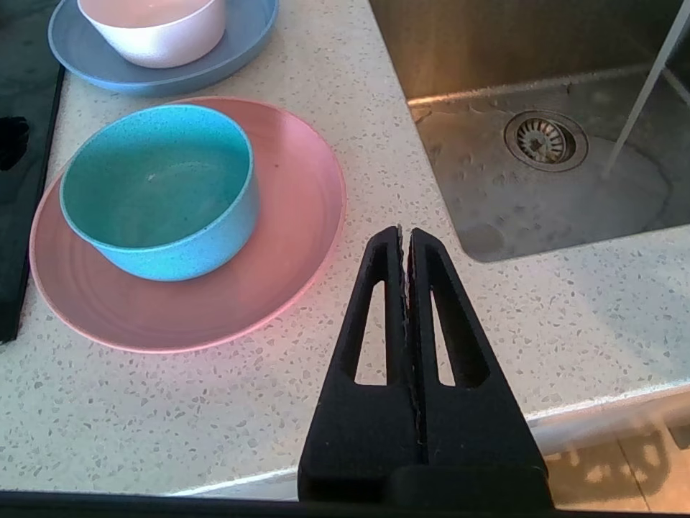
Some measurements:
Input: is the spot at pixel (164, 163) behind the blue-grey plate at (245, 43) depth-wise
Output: no
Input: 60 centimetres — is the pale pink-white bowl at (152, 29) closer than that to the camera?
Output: yes
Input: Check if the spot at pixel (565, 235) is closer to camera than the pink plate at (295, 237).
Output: no
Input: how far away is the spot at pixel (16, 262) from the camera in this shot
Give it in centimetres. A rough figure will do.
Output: 32 centimetres
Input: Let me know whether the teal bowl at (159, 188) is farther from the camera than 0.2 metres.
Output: yes
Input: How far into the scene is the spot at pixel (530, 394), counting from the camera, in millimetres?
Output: 270 millimetres
